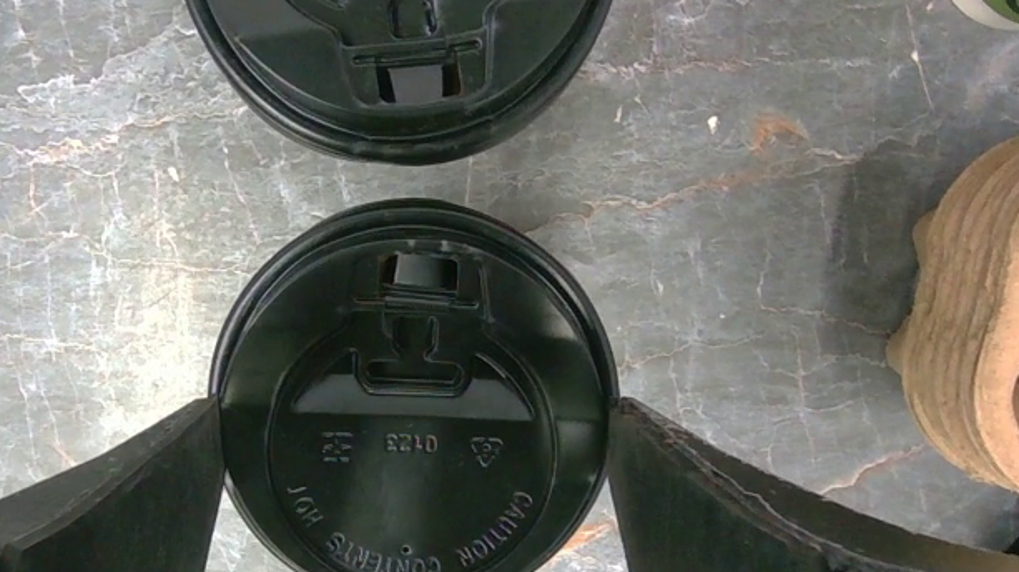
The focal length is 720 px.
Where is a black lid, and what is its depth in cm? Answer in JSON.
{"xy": [398, 39], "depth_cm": 13.3}
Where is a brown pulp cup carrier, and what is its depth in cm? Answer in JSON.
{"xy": [1009, 345], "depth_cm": 18.7}
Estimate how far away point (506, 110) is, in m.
0.143
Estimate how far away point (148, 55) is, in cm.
24.9
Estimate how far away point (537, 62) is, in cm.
13.3
